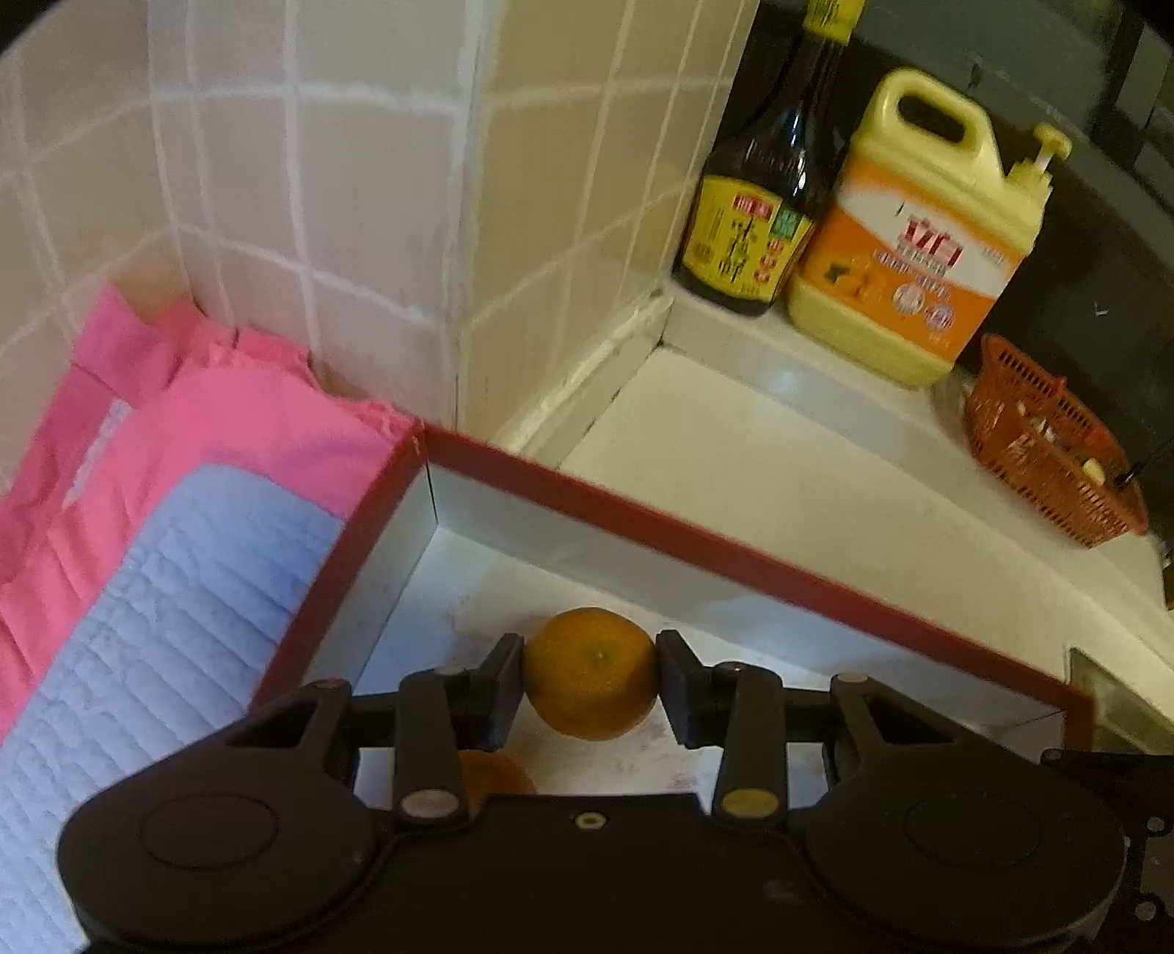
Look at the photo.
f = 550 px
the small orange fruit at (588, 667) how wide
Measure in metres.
0.031 m.
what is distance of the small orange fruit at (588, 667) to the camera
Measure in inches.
4.8 in.
